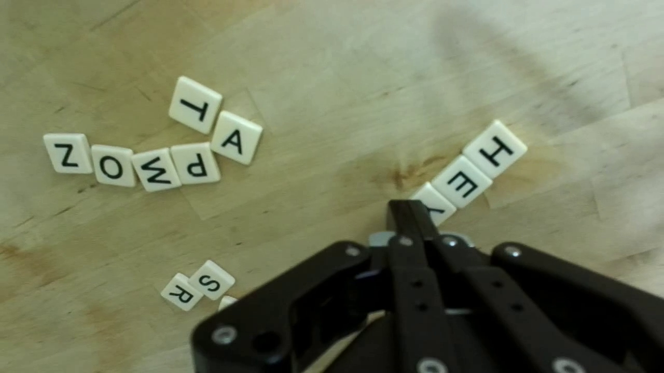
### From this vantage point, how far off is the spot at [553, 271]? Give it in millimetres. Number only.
109

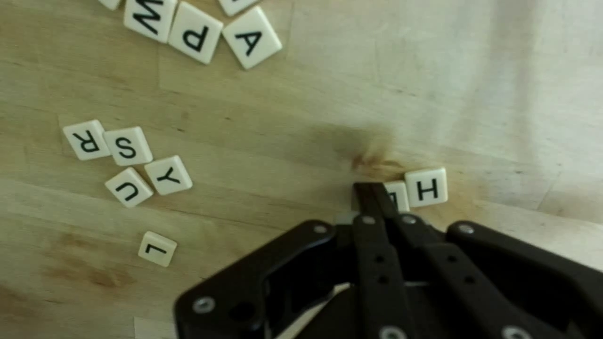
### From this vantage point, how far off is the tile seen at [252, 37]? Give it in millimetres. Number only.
141

